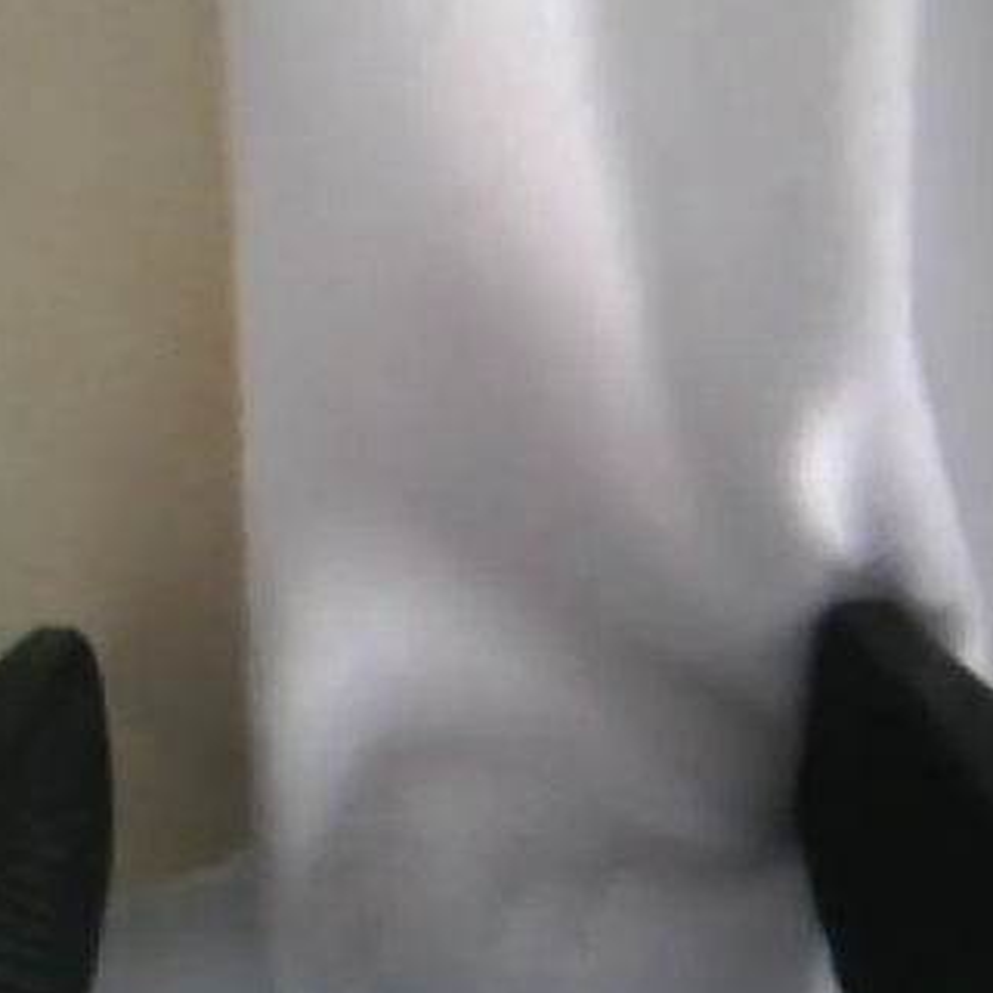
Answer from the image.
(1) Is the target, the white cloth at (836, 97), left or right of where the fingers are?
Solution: right
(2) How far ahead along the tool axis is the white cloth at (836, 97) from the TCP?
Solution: 0.013 meters
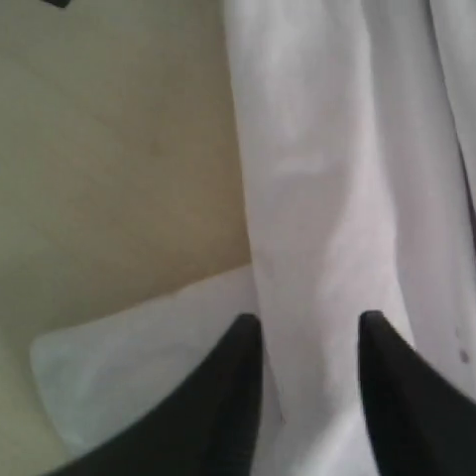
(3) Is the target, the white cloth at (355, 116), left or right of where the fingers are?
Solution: right
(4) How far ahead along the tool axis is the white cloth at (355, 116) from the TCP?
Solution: 0.099 meters
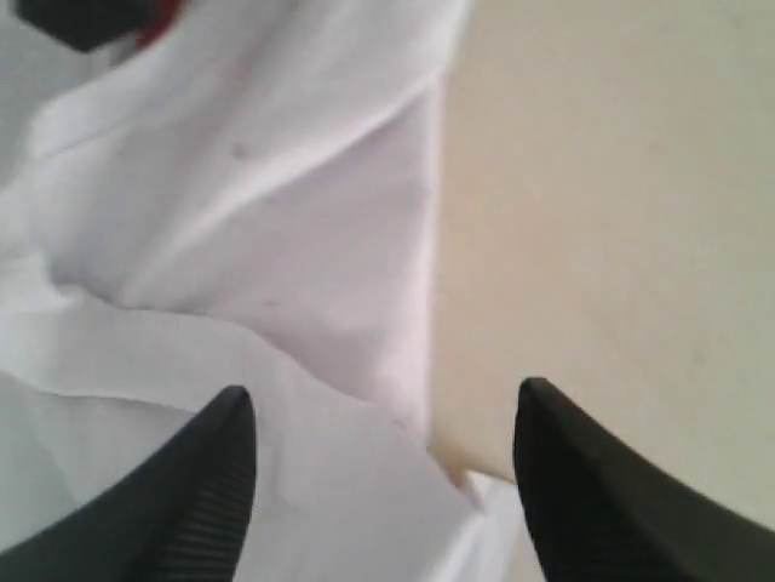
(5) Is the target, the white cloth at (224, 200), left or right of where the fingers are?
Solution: left
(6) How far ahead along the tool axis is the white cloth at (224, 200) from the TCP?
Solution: 0.123 meters
